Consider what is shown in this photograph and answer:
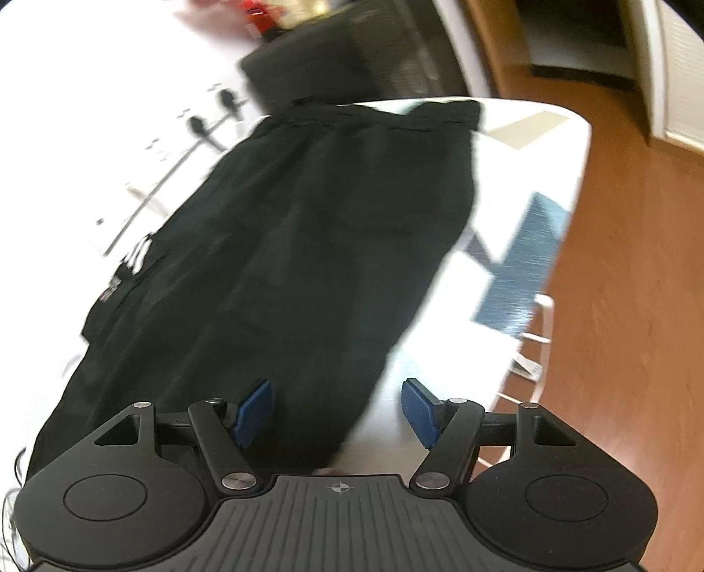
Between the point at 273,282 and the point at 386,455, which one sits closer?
the point at 386,455

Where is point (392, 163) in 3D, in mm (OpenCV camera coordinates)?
(49, -126, 278)

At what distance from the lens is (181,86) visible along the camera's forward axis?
49.2 centimetres

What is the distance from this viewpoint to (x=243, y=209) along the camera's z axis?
35.0cm

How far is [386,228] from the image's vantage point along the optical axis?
9.51 inches

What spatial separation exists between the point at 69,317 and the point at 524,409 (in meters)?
0.750

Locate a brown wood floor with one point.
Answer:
[629, 281]

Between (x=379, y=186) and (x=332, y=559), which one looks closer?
(x=332, y=559)

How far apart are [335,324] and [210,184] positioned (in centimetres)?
38.0

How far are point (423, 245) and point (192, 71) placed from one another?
605 millimetres

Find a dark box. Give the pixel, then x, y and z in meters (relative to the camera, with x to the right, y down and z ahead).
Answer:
[352,61], at (0.021, -0.359, 0.397)

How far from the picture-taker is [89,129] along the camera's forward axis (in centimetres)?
42.5

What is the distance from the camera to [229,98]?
1.841 feet

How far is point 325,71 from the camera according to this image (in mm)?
435

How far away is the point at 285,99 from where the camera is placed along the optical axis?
54.0 cm

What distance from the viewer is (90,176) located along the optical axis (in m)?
0.469

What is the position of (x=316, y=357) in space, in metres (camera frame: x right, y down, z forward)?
(-0.014, 0.034, 0.207)

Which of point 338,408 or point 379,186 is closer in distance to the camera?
point 338,408

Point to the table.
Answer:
(505,219)

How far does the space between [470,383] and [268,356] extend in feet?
0.437
